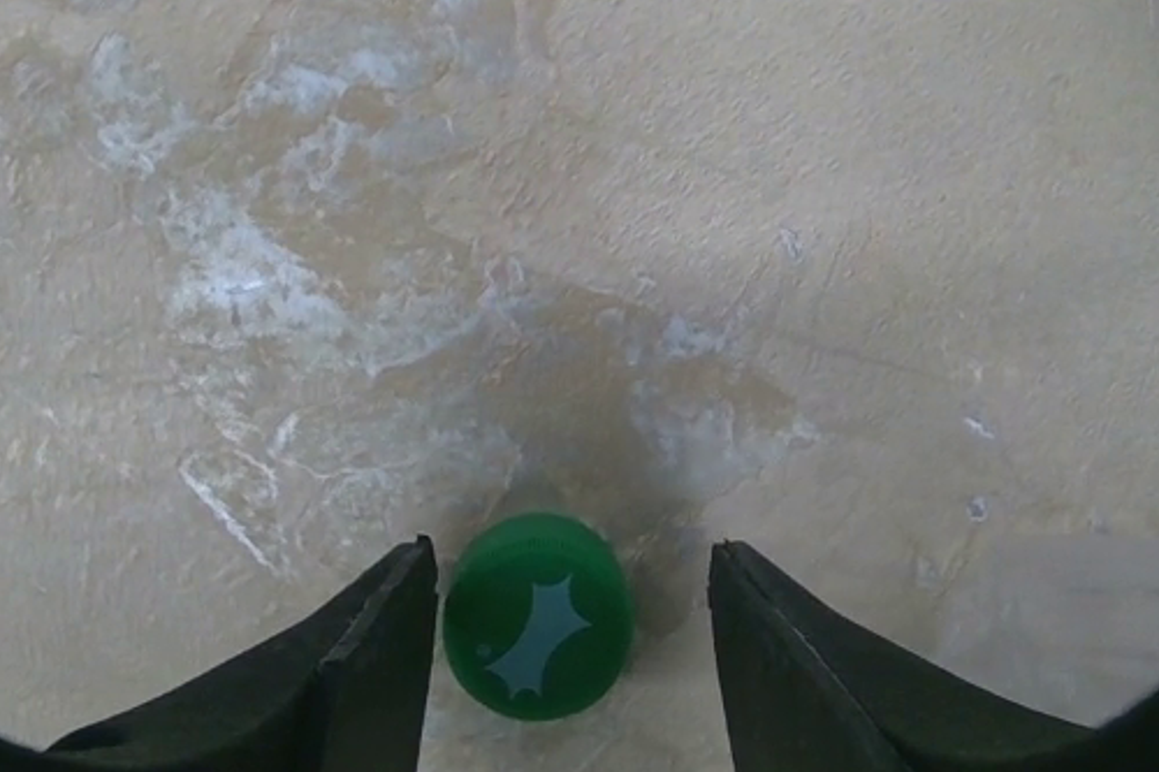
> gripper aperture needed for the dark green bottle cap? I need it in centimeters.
From the image, the width of the dark green bottle cap is estimated at 2.8 cm.
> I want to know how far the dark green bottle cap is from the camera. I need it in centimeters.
The camera sees the dark green bottle cap at a depth of 14.7 cm.
